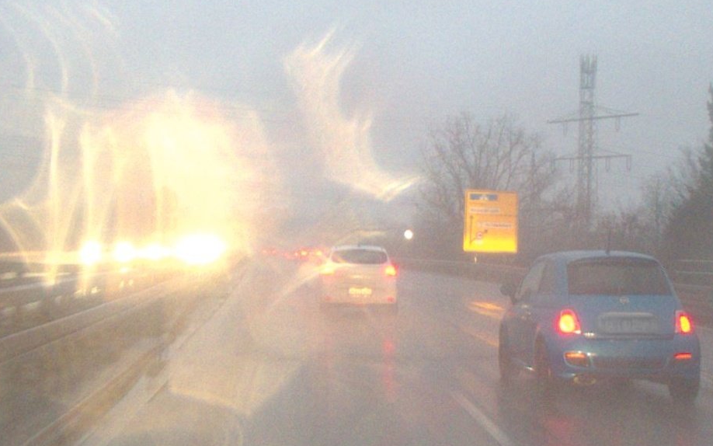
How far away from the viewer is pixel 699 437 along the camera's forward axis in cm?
1158

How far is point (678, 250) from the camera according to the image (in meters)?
11.9

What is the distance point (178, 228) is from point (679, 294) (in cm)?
2418

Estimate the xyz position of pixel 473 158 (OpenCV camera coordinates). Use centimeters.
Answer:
(661, -345, 7108)

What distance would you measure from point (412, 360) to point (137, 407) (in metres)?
59.9

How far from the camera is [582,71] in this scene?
230 ft

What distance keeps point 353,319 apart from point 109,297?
791 centimetres

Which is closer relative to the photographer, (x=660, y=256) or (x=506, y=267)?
(x=660, y=256)

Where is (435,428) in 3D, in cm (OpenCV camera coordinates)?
(445, 1102, 7048)

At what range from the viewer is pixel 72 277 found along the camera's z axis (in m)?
23.2

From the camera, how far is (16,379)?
12.3 meters

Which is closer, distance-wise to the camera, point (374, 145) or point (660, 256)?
point (660, 256)

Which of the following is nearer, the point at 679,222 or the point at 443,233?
the point at 679,222

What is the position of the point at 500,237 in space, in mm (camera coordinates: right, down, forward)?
(8144, 796, 71129)

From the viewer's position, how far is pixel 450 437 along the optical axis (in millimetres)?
70456

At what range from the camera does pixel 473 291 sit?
71.0m

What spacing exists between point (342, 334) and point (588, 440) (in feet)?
47.7

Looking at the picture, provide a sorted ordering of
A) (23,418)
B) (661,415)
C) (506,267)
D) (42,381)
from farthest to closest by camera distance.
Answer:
(506,267) → (42,381) → (661,415) → (23,418)

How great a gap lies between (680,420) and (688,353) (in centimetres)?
61

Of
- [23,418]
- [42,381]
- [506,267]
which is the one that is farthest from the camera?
[506,267]

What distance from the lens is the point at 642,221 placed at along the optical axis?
11805 millimetres

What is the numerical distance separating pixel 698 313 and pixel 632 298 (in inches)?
25.1

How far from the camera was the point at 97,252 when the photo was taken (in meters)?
51.7
